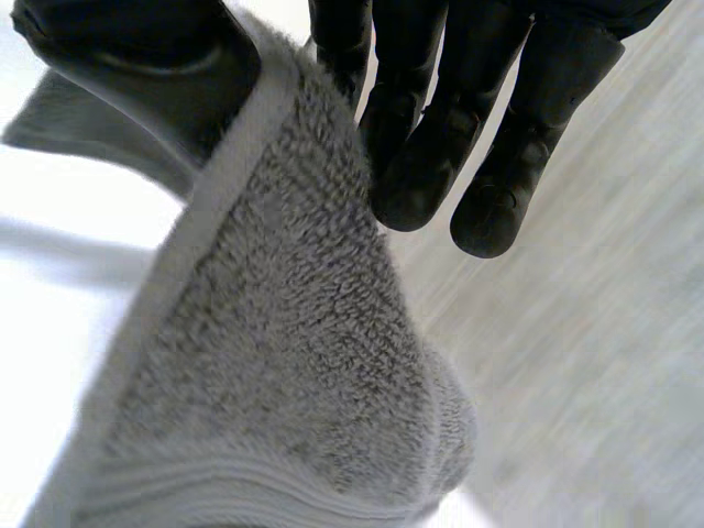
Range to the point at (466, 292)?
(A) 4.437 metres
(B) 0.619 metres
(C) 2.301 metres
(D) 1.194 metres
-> (B)
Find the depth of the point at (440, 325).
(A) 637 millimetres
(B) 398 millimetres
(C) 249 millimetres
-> (A)
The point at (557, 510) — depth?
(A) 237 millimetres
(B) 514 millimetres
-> (B)
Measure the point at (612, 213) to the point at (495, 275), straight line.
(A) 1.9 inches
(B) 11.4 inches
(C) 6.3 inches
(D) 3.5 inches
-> (C)
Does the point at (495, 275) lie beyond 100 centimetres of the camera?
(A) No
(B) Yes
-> (A)
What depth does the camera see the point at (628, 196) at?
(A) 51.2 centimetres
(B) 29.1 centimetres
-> (A)
